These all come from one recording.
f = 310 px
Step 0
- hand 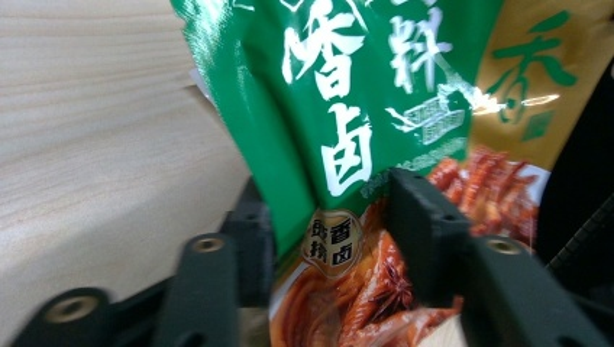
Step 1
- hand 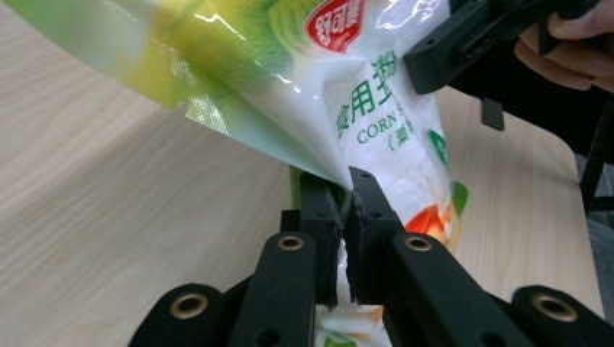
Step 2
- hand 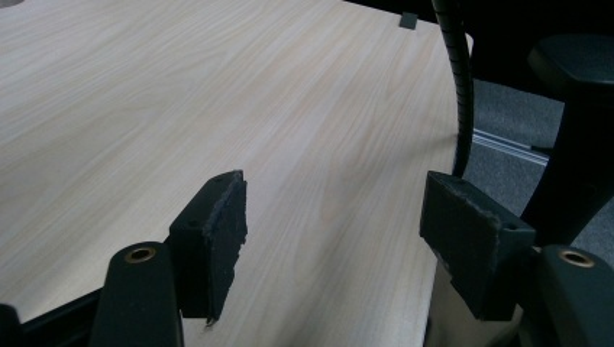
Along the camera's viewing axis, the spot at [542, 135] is 51 inches out.
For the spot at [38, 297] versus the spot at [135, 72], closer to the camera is the spot at [38, 297].
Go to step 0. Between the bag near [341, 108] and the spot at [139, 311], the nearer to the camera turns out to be the spot at [139, 311].
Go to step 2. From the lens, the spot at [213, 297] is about 3 inches away.
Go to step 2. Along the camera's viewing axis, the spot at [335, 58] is 13 inches out.
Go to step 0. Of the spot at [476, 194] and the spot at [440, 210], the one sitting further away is the spot at [476, 194].
